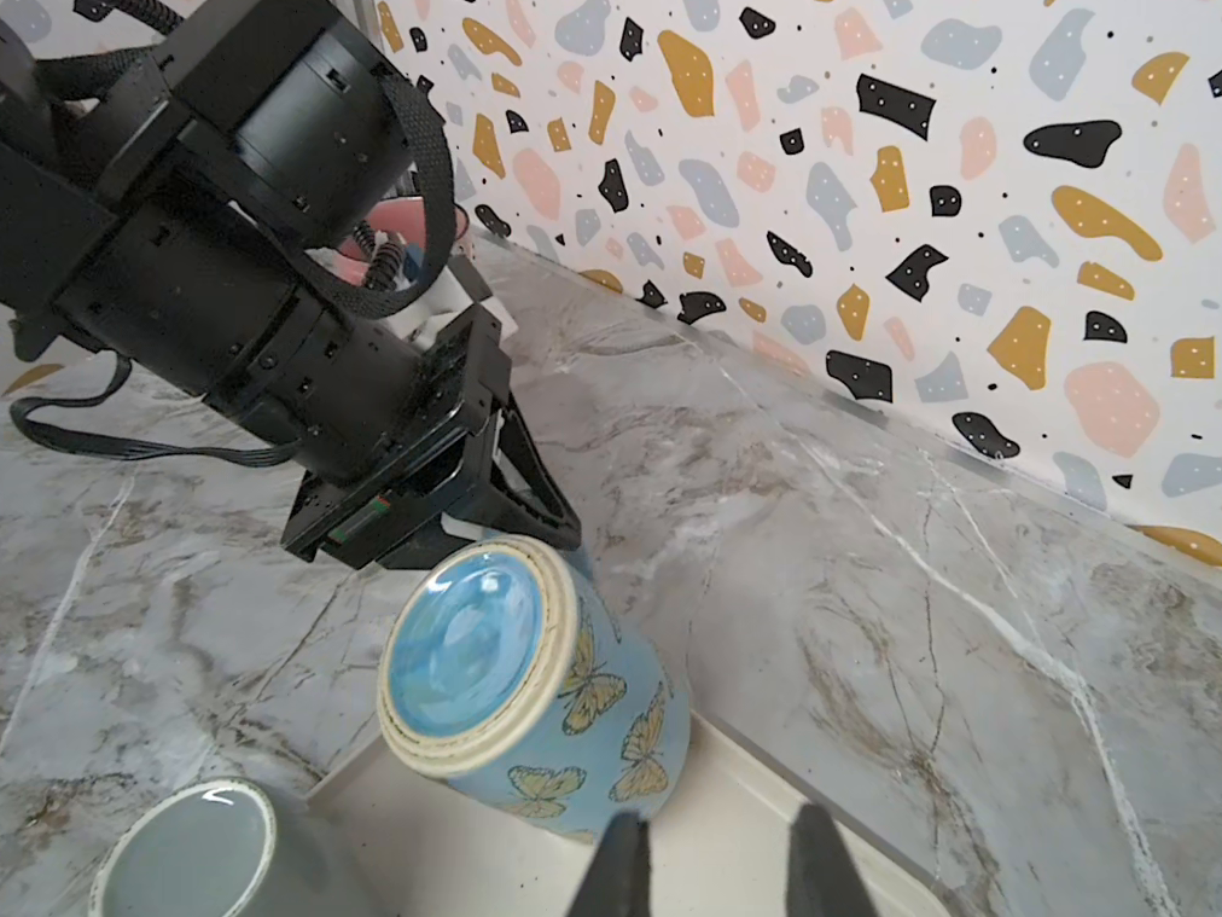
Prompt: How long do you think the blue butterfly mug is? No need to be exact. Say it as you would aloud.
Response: Twelve centimetres

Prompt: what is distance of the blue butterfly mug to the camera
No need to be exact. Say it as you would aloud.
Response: Twenty-six centimetres

